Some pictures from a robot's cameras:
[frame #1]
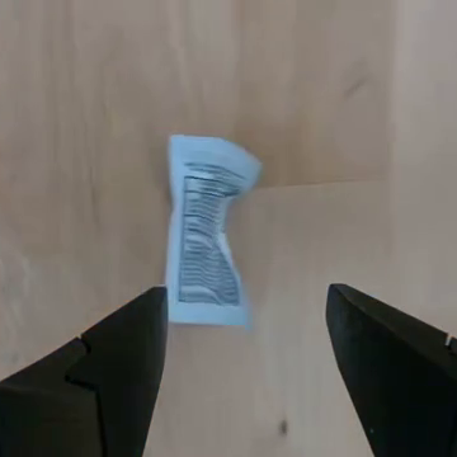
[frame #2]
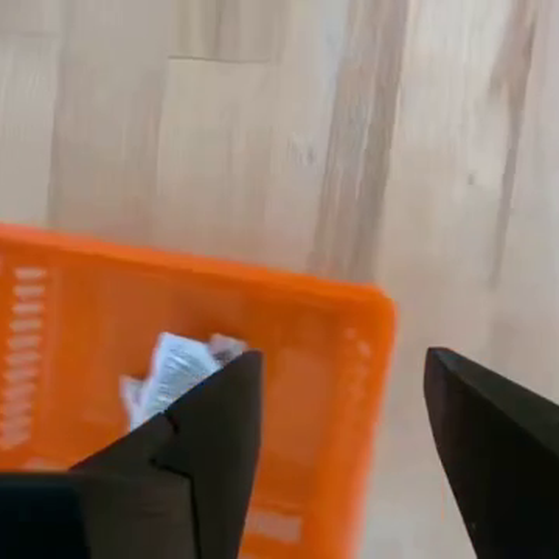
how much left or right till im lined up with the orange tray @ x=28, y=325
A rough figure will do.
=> 119mm left.
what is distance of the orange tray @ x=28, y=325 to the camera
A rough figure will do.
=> ~205mm.
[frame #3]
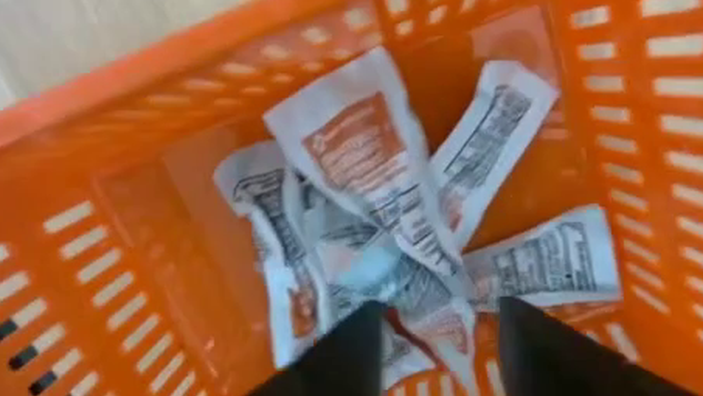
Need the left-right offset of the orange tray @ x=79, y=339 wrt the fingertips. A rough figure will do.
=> 84mm left.
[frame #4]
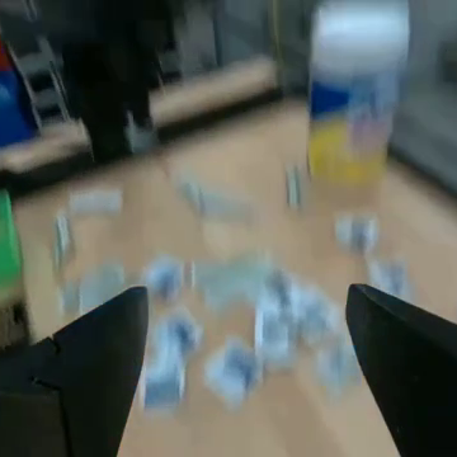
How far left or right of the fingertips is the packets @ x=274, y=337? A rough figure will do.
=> 59mm right.
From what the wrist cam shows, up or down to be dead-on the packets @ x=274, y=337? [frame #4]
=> Down.
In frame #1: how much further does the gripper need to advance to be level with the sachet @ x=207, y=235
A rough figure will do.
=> ~31mm.
